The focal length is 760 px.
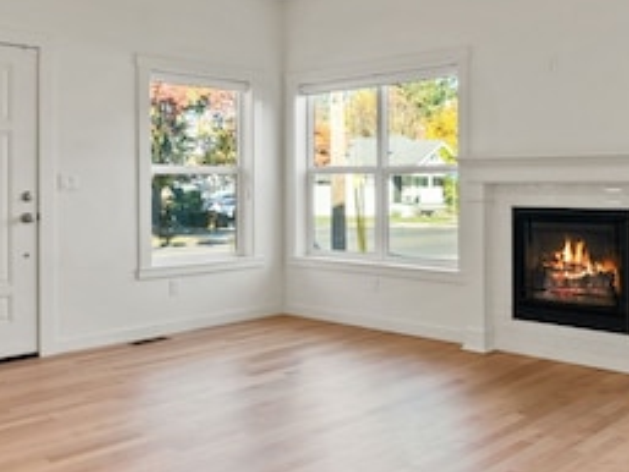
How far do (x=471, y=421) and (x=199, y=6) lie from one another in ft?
13.9

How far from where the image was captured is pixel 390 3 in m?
5.93

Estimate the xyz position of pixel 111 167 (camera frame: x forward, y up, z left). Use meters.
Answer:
(6.08, 0.53, 1.47)

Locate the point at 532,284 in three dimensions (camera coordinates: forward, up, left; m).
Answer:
(5.14, -0.34, -1.52)

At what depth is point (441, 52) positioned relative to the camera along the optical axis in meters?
5.53

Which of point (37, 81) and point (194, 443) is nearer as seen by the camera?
point (194, 443)

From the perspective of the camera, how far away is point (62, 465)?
357 cm

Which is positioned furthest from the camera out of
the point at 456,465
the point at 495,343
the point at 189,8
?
the point at 189,8

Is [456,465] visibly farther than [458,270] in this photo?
No

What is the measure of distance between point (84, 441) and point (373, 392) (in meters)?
1.48

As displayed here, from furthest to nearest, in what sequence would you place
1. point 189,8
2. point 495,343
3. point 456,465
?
1. point 189,8
2. point 495,343
3. point 456,465

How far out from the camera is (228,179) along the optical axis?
6.83 meters

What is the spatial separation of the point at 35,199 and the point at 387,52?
2.75 metres

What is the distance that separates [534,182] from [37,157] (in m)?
3.44

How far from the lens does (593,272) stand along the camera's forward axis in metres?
4.78

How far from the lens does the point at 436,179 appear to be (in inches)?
231

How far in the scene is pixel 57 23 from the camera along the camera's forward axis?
5745mm

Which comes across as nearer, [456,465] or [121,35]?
[456,465]

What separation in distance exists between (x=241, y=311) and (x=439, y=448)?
11.8 feet

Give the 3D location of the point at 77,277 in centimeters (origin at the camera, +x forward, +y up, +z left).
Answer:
(596, -28, 165)

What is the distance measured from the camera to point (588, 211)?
4.74m

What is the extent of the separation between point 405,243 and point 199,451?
295 cm

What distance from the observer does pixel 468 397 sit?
4.21 m
